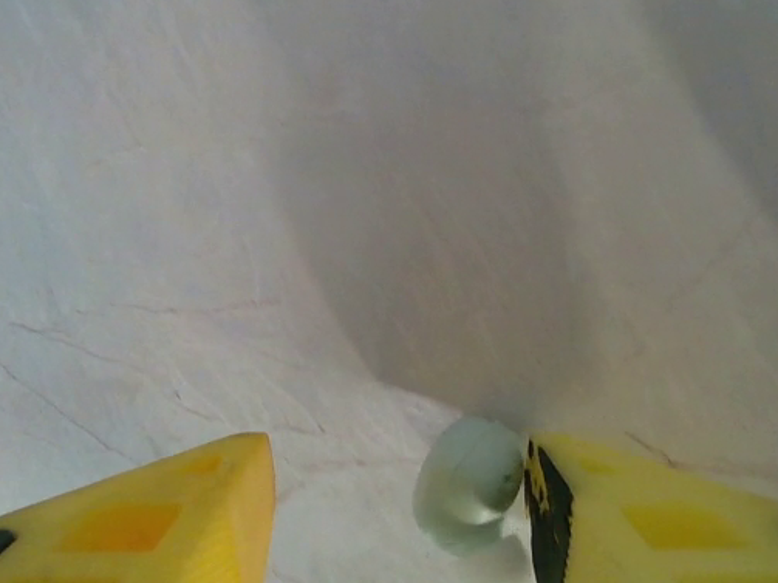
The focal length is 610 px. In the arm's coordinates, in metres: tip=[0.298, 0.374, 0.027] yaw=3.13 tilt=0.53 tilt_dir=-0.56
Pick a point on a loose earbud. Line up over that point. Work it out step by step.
Loose earbud: pixel (470, 489)
Spot straight below the gripper: (430, 428)
Error right in the image: about 0.010 m
Error up in the image: about -0.005 m
Image right, in the arm's axes = (cos(yaw), sin(yaw)) = (cos(3.13), sin(3.13)) = (-1.000, 0.012)
Image up, in the arm's axes = (-sin(yaw), cos(yaw)) = (-0.012, -1.000)
Move = error right * image right + error up * image up = 0.010 * (-1.000, 0.012) + (-0.005) * (-0.012, -1.000) = (-0.010, 0.005) m
Goal = tip + move = (0.298, 0.374) + (-0.010, 0.005) = (0.288, 0.379) m
Length of the move = sqrt((-0.010)^2 + 0.005^2) = 0.011 m
Lined up already (within 0.02 m)? 0.011 < 0.02, so yes
